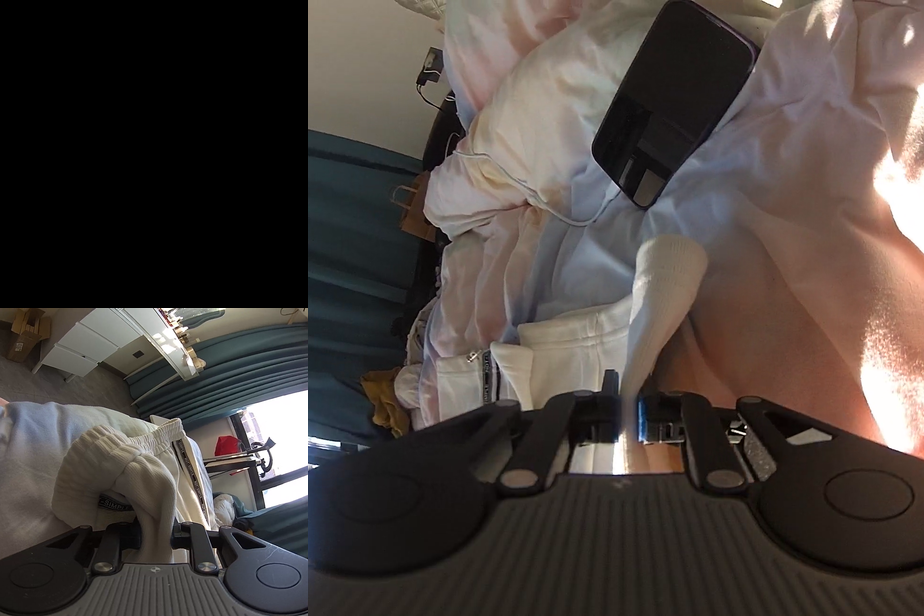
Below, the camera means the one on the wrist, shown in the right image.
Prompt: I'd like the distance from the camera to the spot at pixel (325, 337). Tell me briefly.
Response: It's 45.5 in away.

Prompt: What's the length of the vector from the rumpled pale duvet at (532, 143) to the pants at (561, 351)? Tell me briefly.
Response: It's about 7.3 in.

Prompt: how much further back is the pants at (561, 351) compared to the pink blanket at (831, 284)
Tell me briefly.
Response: Looks like 5.9 in.

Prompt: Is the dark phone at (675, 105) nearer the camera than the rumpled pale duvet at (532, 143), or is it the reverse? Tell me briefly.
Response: It's the dark phone.

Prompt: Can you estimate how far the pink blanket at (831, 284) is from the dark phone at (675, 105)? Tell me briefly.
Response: The distance is about 5.6 in.

